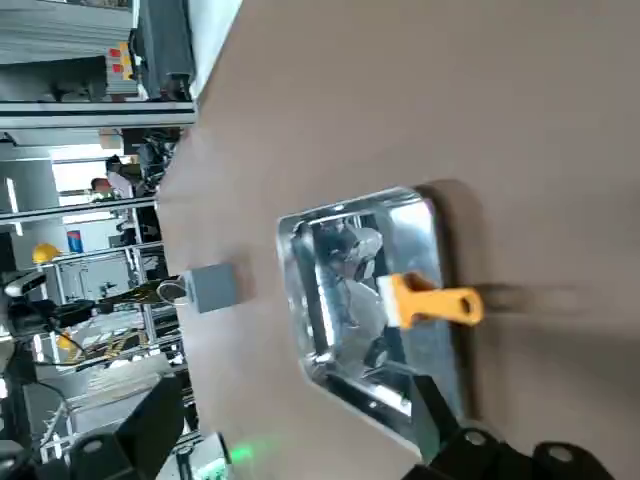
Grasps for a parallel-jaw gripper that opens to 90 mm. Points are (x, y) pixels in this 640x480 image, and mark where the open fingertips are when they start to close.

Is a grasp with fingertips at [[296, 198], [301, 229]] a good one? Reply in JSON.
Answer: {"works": false, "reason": "off_balance"}

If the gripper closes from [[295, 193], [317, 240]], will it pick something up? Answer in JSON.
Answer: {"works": true}

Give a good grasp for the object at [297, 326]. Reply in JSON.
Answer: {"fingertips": [[328, 193], [333, 228]]}

